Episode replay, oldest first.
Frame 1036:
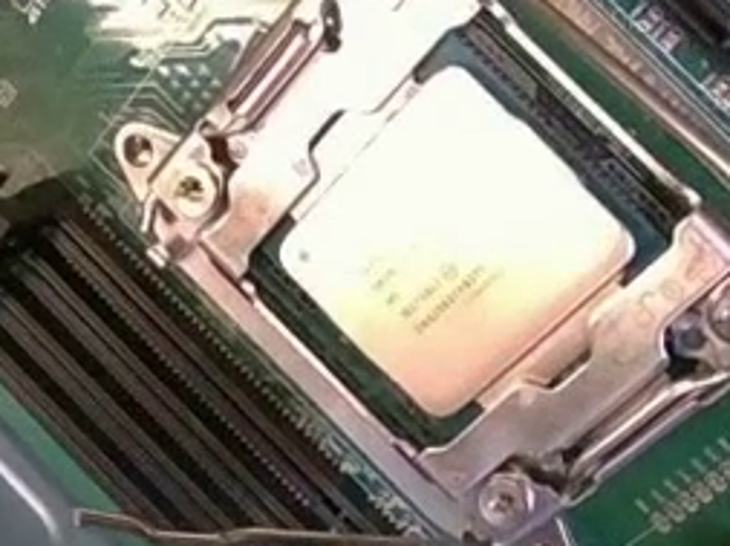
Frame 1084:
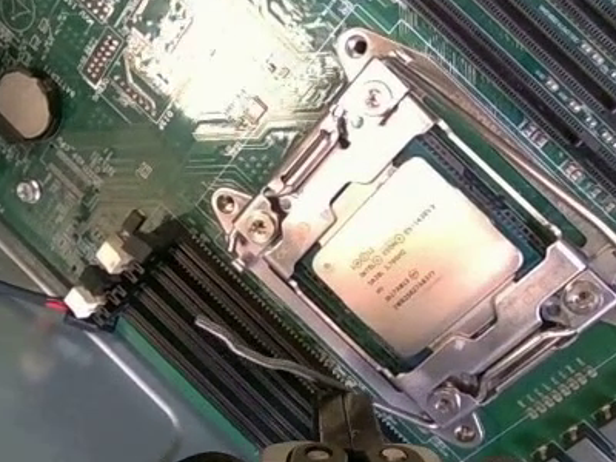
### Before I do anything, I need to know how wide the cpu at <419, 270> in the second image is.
Approx. 0.042 metres

